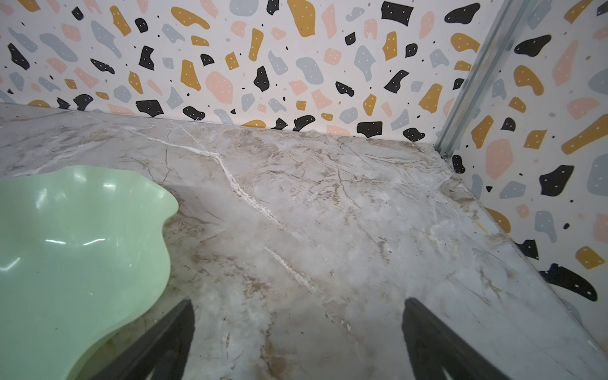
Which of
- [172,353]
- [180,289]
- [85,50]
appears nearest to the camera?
[172,353]

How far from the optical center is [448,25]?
36.5cm

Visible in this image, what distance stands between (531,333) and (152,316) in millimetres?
322

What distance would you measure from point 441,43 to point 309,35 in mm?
236

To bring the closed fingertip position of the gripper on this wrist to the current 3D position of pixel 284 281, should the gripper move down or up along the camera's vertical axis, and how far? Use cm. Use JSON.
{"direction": "down", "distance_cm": 3.4}

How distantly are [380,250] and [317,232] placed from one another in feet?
0.237

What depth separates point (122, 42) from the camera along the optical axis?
41.1 centimetres

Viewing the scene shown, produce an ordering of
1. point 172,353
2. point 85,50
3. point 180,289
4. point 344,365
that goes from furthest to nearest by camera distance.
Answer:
1. point 85,50
2. point 180,289
3. point 344,365
4. point 172,353

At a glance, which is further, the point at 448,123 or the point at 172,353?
the point at 448,123

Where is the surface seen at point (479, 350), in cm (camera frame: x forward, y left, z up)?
(17.2, -14.5, -12.4)

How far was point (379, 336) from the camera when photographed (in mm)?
175

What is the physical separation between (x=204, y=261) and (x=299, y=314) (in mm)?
105

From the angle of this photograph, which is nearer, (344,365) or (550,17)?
(344,365)

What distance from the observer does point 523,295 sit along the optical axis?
0.688 ft

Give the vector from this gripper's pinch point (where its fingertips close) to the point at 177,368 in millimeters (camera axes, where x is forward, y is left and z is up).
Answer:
(-13, 45, -14)

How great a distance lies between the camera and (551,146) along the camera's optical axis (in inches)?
11.24

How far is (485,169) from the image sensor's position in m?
0.382

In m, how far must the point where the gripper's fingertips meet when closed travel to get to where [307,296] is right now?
0.110

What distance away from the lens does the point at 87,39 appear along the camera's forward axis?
16.11 inches

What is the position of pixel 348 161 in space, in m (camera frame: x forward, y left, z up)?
(0.374, -0.085, 0.043)

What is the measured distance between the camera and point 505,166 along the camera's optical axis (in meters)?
0.346

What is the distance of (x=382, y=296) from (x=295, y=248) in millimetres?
94

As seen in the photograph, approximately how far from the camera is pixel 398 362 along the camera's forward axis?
0.163 m

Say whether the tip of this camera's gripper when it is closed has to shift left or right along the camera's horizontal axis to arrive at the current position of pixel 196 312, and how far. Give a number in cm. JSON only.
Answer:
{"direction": "left", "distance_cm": 8.5}

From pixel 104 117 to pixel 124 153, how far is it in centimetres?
16.7

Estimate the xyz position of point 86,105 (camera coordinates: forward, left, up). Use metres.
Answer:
(0.485, 0.485, 0.174)

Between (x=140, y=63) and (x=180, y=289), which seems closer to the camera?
(x=180, y=289)
